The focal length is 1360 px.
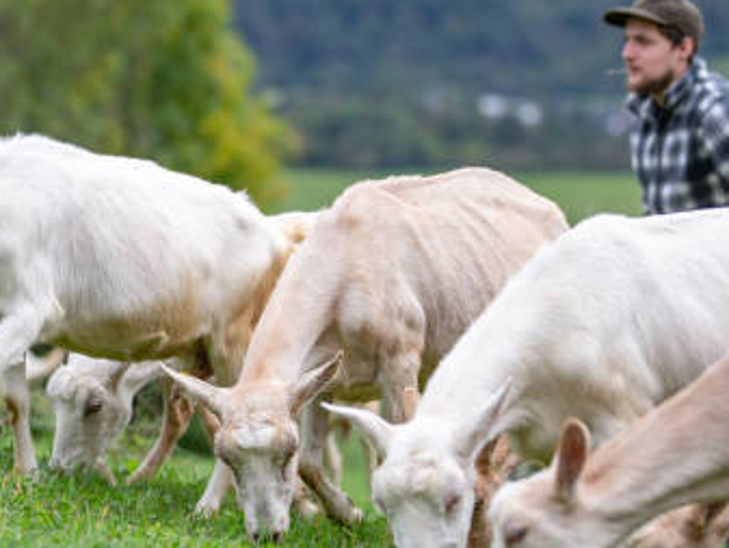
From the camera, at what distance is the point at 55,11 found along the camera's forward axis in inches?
1892

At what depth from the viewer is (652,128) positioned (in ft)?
32.2

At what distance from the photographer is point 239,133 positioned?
176 ft

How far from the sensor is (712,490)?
583 centimetres

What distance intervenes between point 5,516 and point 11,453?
2.89 metres

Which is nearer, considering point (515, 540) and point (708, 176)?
point (515, 540)

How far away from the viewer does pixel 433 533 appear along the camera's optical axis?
251 inches

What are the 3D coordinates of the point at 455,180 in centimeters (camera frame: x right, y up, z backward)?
(62, 64, -934)

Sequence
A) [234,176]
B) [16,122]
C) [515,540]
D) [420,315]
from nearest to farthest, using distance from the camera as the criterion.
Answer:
[515,540] → [420,315] → [16,122] → [234,176]

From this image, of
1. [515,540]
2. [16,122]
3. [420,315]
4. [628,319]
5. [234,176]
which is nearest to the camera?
[515,540]

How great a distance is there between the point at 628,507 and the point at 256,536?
2323mm

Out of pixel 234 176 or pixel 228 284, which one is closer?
pixel 228 284

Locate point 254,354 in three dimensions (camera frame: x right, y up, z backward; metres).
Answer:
(-0.63, -0.45, -7.70)

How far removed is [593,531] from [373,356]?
2565mm

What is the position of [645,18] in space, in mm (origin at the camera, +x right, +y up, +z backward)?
(1914, 1744, -9406)

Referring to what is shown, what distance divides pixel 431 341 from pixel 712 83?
2760 mm

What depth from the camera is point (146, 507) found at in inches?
322

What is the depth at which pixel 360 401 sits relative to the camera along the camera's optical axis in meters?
8.91

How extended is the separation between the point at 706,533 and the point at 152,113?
45.8 metres

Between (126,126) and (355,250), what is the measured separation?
43694 mm

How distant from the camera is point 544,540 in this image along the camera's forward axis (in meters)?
5.67

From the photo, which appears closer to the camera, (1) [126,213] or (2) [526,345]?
(2) [526,345]

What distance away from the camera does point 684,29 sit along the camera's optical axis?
9434 millimetres
